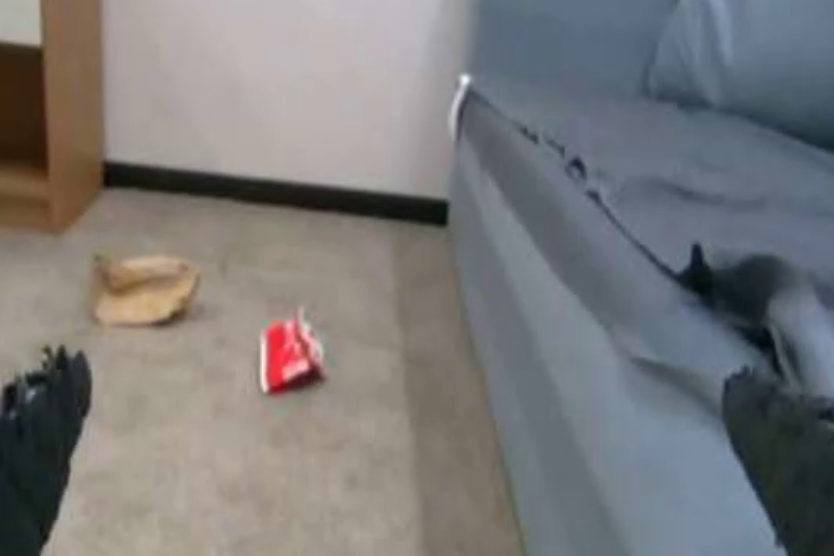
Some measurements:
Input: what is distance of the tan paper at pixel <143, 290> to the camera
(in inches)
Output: 49.4 inches.
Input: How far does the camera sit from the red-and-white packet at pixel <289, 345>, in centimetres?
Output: 116.7 centimetres.
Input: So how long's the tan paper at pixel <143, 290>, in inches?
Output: 6.3 inches.
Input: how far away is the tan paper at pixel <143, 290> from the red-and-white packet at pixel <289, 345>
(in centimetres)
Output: 27.2 centimetres.
